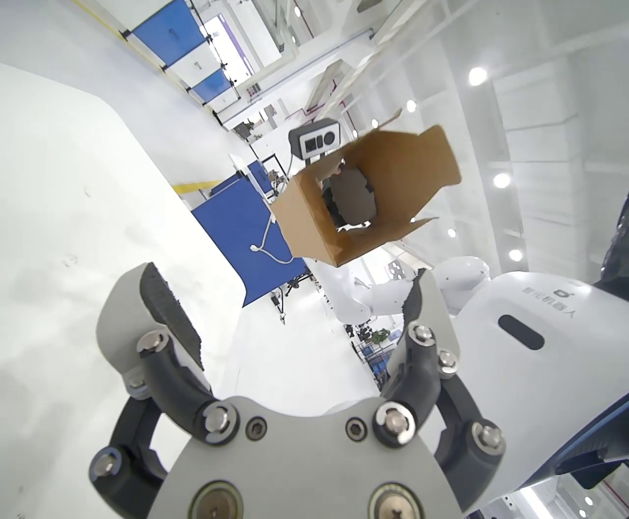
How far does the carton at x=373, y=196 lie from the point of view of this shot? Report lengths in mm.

About 228 mm from the camera.

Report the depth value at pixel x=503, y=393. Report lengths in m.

Estimated at 0.300 m.

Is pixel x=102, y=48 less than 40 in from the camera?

no

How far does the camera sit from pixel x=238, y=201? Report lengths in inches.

It's about 46.1 in away.

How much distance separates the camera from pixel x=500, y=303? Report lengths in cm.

36.3 cm from the camera.

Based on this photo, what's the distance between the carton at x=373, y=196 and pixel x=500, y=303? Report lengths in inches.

Close to 12.1 in.

